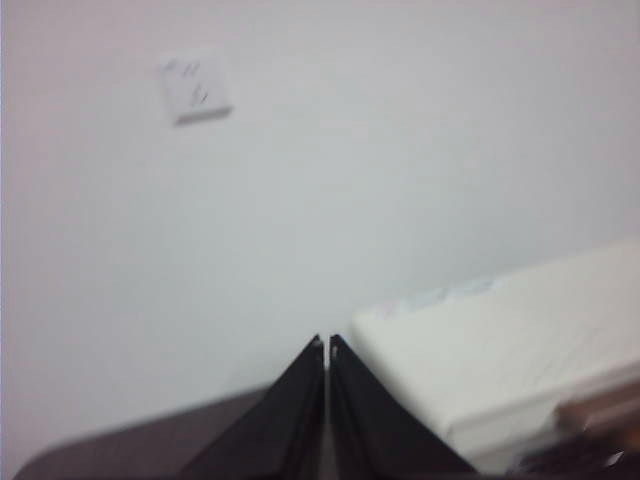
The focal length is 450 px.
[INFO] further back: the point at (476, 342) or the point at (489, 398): point at (476, 342)
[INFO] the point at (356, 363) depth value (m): 0.101
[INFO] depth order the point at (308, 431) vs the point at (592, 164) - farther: point at (592, 164)
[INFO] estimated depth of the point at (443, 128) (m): 0.734
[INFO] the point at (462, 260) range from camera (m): 0.790
